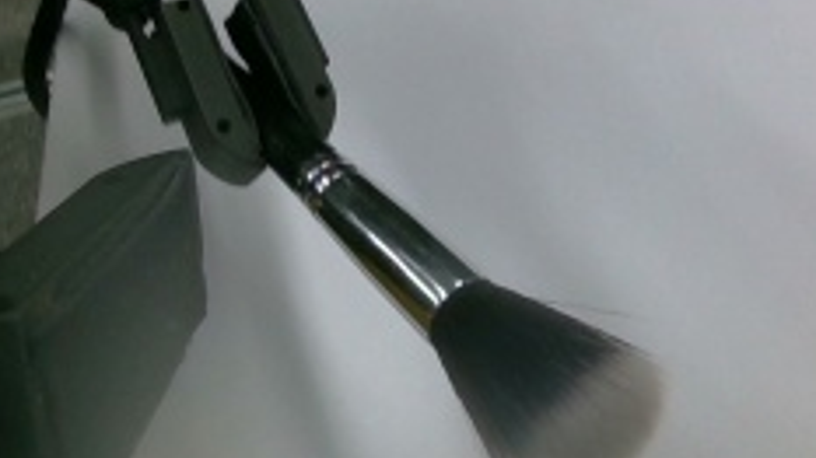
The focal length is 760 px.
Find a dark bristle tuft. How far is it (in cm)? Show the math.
Position in the image: (558, 389)
Opposite edges: (477, 422), (626, 344)
Span in pixels = √((626 - 477)² + (422 - 344)²) = 168 px
Real span ≈ 2.3 cm
Depth = focal length × real span / span in pixels = 760 × 2.3 / 168 = 10.4 cm
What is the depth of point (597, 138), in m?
0.274
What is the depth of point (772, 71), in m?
0.291
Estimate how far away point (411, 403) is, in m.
0.211
